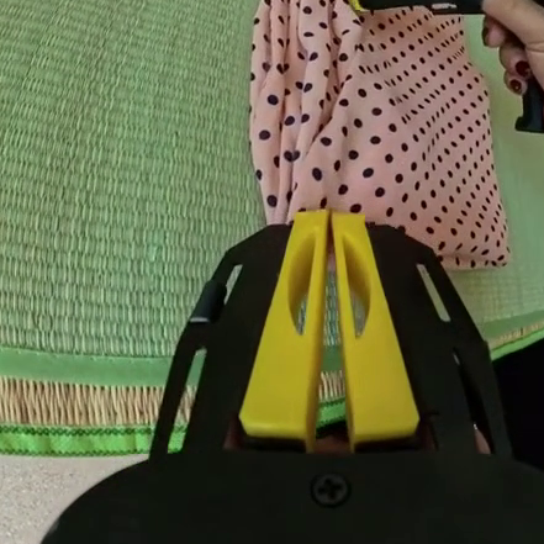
Which of the two, the point at (100, 85) or the point at (506, 306), is further from the camera? the point at (506, 306)
Distance of the point at (138, 83) from the lens? 6.9in
Estimate, in the real 3D scene, the distance from the point at (233, 386) to the point at (199, 175). 5.5in
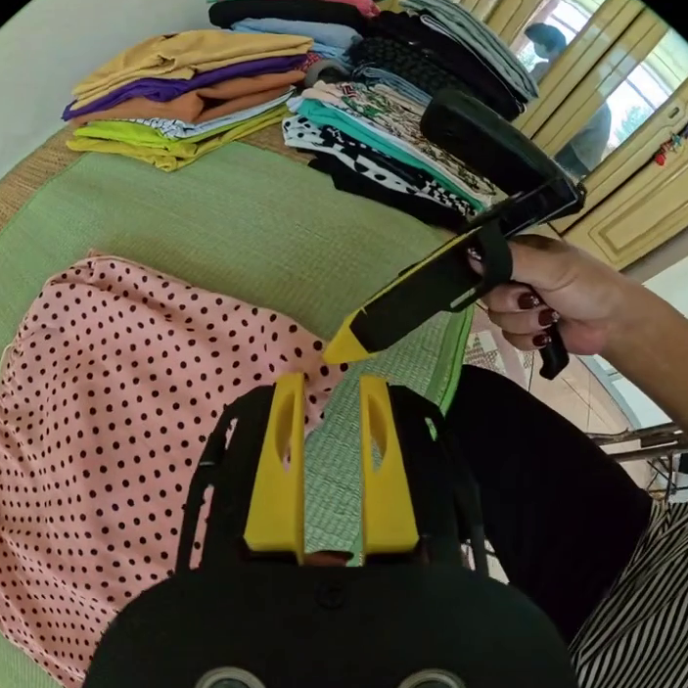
Which of the two, the point at (463, 212) or the point at (259, 206), is further from the camera? the point at (463, 212)
Distance of the point at (138, 212) from the lens? 11.2in
Estimate, in the real 3D scene, the distance from the point at (104, 521) to the point at (463, 212). 22.4in
